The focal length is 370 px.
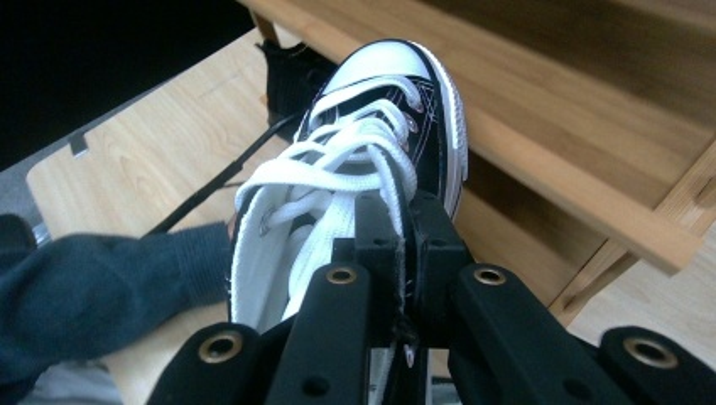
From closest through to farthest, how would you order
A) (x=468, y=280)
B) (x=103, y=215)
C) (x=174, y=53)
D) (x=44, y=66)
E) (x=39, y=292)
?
1. (x=468, y=280)
2. (x=39, y=292)
3. (x=103, y=215)
4. (x=44, y=66)
5. (x=174, y=53)

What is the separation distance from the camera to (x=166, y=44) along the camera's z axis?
2.640 ft

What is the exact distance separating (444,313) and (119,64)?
0.943m

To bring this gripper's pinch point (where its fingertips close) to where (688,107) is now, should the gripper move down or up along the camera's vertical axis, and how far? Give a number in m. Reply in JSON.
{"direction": "up", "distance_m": 0.060}

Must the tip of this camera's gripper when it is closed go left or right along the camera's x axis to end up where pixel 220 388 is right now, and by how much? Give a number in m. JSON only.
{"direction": "left", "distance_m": 0.027}

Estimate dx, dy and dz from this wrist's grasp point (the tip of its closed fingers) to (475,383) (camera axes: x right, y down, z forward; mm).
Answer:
(13, 27, -45)

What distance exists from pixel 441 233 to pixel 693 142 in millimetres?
194

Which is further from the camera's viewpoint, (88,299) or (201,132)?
(201,132)

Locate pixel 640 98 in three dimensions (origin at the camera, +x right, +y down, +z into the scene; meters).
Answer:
(0.165, -0.060, 0.212)

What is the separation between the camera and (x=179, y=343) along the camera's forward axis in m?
0.365

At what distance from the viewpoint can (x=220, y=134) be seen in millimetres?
516

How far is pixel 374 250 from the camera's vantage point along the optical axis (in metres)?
0.078

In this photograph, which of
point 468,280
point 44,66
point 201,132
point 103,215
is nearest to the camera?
point 468,280

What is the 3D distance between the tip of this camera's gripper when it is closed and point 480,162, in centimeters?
34.1

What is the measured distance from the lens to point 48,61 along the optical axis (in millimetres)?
708

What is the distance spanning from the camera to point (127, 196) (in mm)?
480

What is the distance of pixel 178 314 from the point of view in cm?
38.0

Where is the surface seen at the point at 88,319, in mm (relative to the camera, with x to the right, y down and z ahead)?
(-220, 97, 298)

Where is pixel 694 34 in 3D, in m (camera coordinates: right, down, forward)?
(0.214, -0.106, 0.232)

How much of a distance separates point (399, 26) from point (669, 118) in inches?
7.26

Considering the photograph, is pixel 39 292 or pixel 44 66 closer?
pixel 39 292

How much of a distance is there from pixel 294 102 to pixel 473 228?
240 millimetres

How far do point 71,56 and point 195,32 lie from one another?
9.45 inches

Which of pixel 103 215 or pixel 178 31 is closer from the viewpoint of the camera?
pixel 103 215

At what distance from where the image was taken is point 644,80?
21.9 cm

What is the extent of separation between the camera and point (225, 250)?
335 millimetres

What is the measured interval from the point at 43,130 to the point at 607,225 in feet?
3.278
